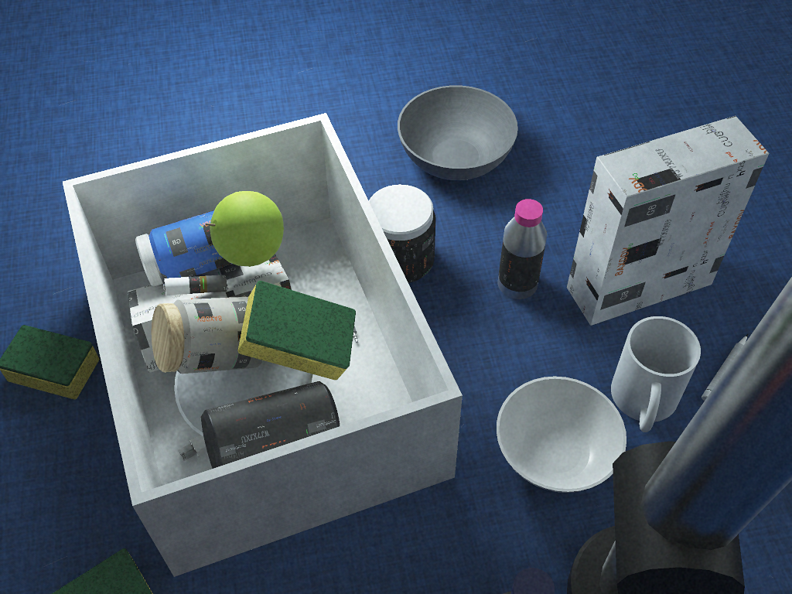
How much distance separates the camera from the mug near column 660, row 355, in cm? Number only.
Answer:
102.0
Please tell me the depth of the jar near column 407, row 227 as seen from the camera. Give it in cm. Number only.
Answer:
104.7
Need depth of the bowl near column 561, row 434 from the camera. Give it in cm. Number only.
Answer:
99.1
